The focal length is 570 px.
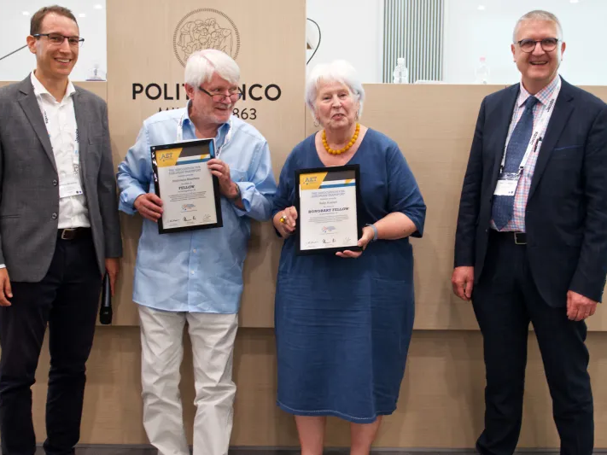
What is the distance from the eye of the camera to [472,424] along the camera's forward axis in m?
2.83

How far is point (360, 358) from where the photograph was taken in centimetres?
222

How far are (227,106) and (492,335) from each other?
1.43 meters

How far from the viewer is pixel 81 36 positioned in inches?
233

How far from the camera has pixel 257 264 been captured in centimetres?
268

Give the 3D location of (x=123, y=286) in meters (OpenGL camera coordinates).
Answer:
(-0.85, -0.28, -2.68)

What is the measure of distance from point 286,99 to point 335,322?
41.7 inches

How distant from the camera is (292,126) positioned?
264cm

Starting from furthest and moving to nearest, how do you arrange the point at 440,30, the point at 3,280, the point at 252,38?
1. the point at 440,30
2. the point at 252,38
3. the point at 3,280

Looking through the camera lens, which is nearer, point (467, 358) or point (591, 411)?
point (591, 411)

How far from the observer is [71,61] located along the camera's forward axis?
2.27 metres

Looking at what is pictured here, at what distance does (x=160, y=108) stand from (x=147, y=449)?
1670mm

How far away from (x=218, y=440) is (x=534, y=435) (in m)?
1.55

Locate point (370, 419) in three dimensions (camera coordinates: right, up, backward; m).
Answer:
(0.26, -0.75, -2.23)

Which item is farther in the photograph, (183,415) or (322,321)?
(183,415)

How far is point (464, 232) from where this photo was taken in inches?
94.2

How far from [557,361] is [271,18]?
1907mm

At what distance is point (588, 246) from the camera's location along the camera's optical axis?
212 cm

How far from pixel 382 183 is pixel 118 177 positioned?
1.13 m

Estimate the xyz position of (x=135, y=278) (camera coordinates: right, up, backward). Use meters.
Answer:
(-0.71, -0.22, -2.41)

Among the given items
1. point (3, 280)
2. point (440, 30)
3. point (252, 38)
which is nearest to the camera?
point (3, 280)

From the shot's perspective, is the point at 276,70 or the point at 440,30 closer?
the point at 276,70

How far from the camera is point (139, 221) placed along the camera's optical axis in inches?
103
